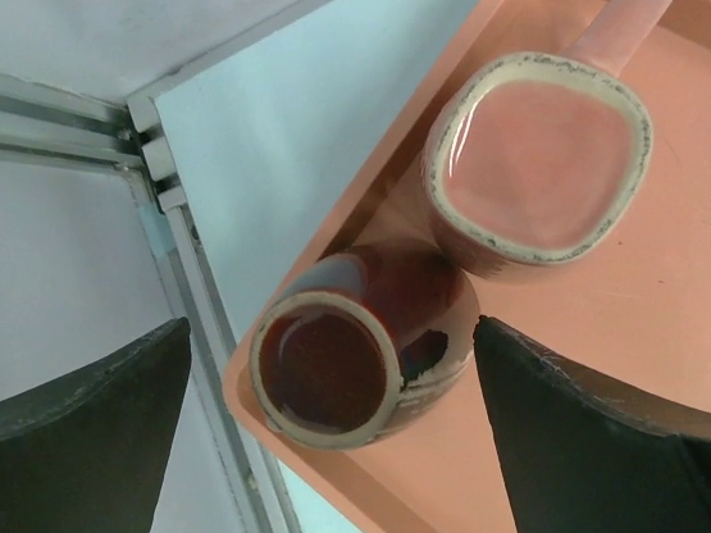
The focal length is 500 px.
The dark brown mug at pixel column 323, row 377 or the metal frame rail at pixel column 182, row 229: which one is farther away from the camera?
The metal frame rail.

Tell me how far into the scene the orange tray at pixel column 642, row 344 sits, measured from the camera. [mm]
Roughly 186 millimetres.

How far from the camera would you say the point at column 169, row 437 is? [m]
Roughly 0.129 metres.

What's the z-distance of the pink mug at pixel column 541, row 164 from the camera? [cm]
Roughly 10.9 centimetres.

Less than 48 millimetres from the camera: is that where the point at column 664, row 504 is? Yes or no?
No.

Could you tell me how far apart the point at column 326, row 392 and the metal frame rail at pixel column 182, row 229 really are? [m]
Roughly 0.183 metres.

